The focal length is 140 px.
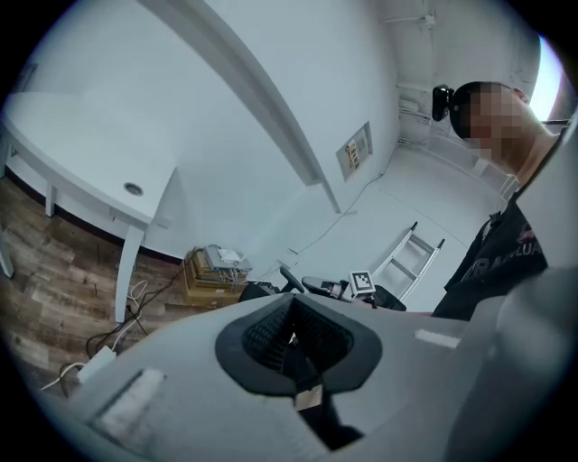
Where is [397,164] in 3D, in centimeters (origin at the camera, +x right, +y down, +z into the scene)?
(157.5, -91.2, 159.8)

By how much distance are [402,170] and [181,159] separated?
2.434 meters

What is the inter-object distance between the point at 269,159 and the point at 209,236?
777 millimetres

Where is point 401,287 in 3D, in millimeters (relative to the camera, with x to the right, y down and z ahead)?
(1137, 625, 1104)

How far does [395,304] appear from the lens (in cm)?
70.4

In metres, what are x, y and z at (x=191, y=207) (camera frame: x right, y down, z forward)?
(-0.683, -0.135, 0.813)

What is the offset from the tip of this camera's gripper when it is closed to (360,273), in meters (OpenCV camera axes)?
(0.187, 0.078, 0.232)

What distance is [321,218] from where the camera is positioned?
1.601 metres

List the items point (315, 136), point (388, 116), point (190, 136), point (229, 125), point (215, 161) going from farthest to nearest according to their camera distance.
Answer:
point (388, 116), point (315, 136), point (215, 161), point (229, 125), point (190, 136)

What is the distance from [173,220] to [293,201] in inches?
39.76

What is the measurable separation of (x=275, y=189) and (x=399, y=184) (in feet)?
5.449

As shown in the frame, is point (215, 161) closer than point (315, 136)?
Yes

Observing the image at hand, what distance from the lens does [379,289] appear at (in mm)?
811

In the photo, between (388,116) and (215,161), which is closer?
(215,161)

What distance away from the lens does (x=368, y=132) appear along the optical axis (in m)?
1.133

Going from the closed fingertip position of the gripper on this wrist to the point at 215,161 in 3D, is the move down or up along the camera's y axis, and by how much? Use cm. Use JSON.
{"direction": "up", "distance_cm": 46.2}

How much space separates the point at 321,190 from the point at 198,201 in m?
1.107

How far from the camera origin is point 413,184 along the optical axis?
55.77 inches

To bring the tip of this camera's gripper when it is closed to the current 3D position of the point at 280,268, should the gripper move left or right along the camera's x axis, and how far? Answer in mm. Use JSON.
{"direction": "left", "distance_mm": 68}

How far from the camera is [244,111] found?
25.85 inches

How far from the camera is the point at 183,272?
0.870 meters

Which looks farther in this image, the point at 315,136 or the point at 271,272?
the point at 271,272

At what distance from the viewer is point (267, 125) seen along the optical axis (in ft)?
2.573

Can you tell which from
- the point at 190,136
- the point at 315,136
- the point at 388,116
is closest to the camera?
the point at 190,136

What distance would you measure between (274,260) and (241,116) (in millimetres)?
1399

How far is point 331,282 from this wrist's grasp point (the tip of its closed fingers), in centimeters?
27.7

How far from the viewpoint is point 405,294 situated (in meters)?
0.914
